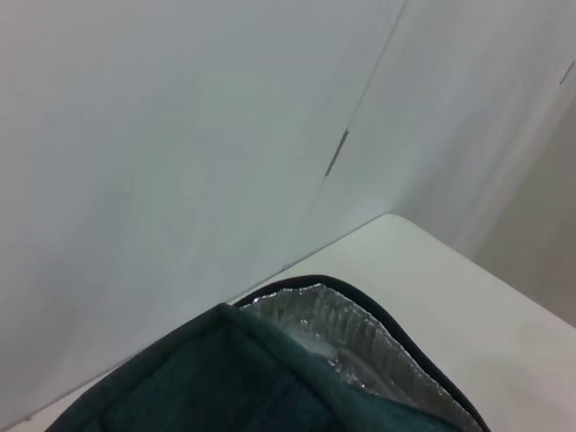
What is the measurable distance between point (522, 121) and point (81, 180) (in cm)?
96.4

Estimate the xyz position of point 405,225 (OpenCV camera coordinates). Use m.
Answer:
(0.134, 0.011, 0.812)

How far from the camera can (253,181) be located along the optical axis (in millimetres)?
476

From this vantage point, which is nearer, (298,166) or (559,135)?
(298,166)

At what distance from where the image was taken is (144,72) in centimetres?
31.3

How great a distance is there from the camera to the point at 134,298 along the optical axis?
43.8 cm

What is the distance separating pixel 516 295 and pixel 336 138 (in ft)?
1.107

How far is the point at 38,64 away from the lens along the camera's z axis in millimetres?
262

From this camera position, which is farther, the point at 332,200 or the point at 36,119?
the point at 332,200

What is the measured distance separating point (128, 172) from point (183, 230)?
0.300 ft

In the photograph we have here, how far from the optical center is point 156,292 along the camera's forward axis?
45.8 cm

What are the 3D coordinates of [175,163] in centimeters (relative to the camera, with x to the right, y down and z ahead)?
(-6.1, -2.9, 38.0)

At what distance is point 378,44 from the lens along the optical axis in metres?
0.503

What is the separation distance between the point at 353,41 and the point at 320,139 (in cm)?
8.3

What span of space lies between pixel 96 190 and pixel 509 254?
149.6 centimetres

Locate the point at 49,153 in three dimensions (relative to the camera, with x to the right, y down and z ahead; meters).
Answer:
(-0.101, -0.027, 0.294)

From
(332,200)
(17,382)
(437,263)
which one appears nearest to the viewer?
(17,382)

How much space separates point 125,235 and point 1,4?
17.1cm

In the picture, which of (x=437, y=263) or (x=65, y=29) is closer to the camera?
(x=65, y=29)

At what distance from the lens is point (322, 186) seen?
0.588 m

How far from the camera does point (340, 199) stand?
65.0 cm

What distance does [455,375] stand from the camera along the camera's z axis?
0.616 metres

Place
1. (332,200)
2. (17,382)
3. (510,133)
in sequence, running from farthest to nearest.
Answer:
(510,133) → (332,200) → (17,382)
